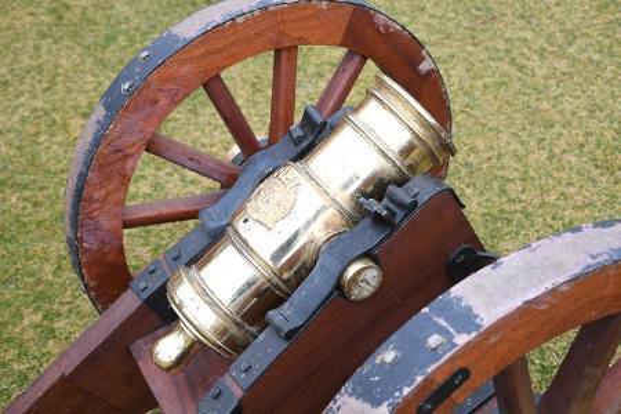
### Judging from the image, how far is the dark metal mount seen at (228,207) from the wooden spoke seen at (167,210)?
0.2 meters

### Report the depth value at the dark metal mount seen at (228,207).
2.1 meters

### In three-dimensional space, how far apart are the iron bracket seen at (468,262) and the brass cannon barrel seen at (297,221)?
0.3 meters

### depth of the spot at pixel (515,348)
1.7 meters

